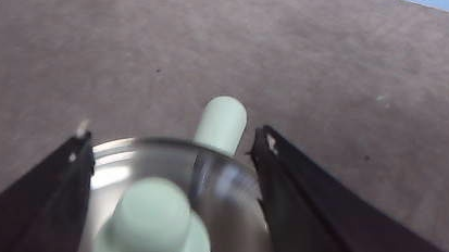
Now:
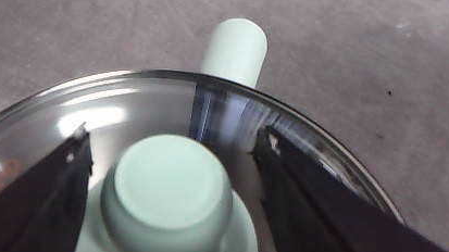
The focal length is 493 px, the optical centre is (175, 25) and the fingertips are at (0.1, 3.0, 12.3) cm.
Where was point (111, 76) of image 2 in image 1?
[122, 143]
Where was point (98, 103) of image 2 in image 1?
[117, 163]
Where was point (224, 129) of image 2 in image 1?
[217, 187]
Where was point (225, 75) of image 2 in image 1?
[210, 145]
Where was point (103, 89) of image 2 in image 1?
[121, 153]
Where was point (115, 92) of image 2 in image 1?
[126, 156]
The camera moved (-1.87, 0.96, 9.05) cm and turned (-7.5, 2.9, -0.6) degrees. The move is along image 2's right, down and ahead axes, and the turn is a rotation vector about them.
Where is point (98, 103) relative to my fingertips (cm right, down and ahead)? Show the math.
Match in image 1: (117, 163)
Lens distortion: small
With the camera's turn undone = (117, 163) rotated by (7.5, -2.9, 0.6) degrees = (92, 95)
Disparity in y = 95 − 103 = -8 px, too small to triangulate
Depth ≈ 19.2 cm
Right of the camera = (x − centre x) × depth ÷ focal length = (98 − 175) × 19.2 ÷ 493 = -3.0 cm
Down from the camera = (y − centre y) × depth ÷ focal length = (103 − 25) × 19.2 ÷ 493 = 3.0 cm
Offset = (right, down, depth) − fingertips = (-3.0, 3.0, 19.2) − (0.1, 3.0, 12.3) = (-3.1, 0.0, 6.9) cm
Would closing now pinch that exact spot? no
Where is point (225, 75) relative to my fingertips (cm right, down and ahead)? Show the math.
Match in image 1: (210, 145)
Lens distortion: small
With the camera's turn undone = (210, 145) rotated by (7.5, -2.9, 0.6) degrees = (184, 78)
Disparity in x = 184 − 225 = -41 px
Pixels from centre = 184 − 175 = 9 px
Depth = (focal length × move right − pixels from centre × move ahead) ÷ disparity = (493 × (-1.87) − 9 × 9.05) ÷ (-41) = (-921.91 − 81.45) ÷ (-41) = -1003.36 ÷ (-41) = 24.5 cm
Right of the camera = (x − centre x) × depth ÷ focal length = (225 − 175) × 24.5 ÷ 493 = 2.5 cm
Down from the camera = (y − centre y) × depth ÷ focal length = (75 − 25) × 24.5 ÷ 493 = 2.5 cm
Offset = (right, down, depth) − fingertips = (2.5, 2.5, 24.5) − (0.1, 3.0, 12.3) = (2.4, -0.5, 12.2) cm
Would closing now pinch that exact spot? no
